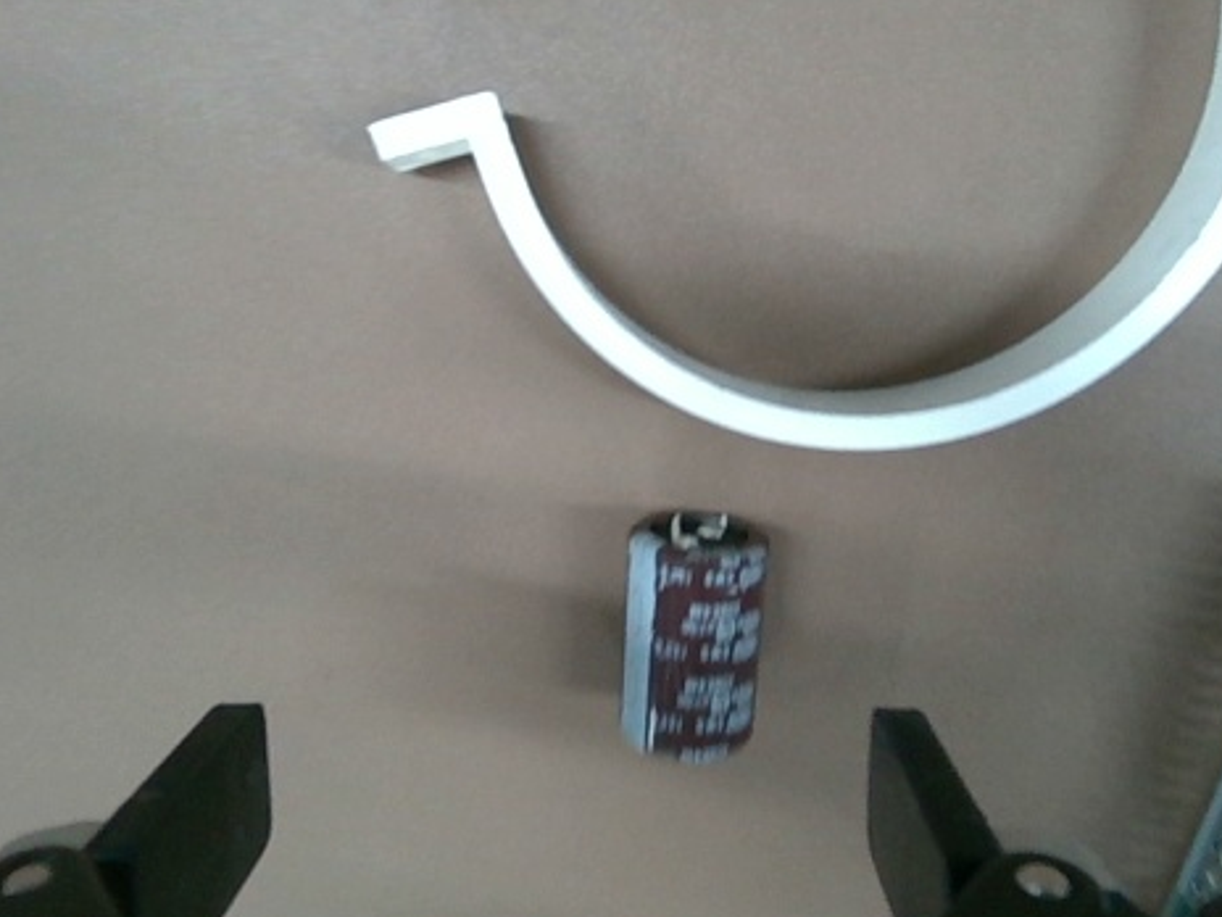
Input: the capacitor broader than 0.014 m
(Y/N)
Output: Y
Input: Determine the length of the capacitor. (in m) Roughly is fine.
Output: roughly 0.05 m
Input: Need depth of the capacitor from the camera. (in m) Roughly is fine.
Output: roughly 0.21 m
